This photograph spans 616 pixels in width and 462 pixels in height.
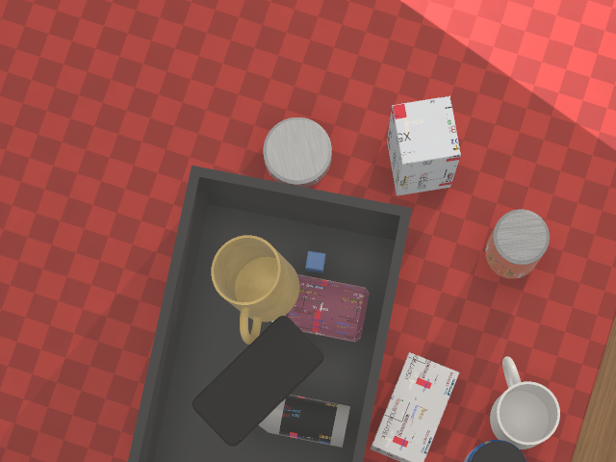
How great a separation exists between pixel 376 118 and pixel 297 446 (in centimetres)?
42.1

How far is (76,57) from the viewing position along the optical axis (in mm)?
2336

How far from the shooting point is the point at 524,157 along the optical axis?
2306 millimetres

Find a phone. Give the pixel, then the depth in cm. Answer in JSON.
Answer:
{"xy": [258, 380], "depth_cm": 213.6}

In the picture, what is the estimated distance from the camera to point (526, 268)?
219.9 centimetres

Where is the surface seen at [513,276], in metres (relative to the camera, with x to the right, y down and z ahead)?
(0.252, 0.056, 2.258)

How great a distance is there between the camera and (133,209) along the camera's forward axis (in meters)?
2.301

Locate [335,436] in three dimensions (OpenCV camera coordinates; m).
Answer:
(0.033, 0.245, 2.201)

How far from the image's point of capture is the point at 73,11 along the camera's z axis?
92.37 inches

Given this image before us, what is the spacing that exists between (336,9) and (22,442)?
0.669 meters

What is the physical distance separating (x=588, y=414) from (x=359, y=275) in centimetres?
103.2

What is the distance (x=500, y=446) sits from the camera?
84.48 inches

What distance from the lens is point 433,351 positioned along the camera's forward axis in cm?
226.5

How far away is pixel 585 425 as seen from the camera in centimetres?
318.1

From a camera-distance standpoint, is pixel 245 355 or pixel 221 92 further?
pixel 221 92

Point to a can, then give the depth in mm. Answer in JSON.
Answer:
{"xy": [297, 152], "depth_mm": 2275}

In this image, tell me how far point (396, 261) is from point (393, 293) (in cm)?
3.7
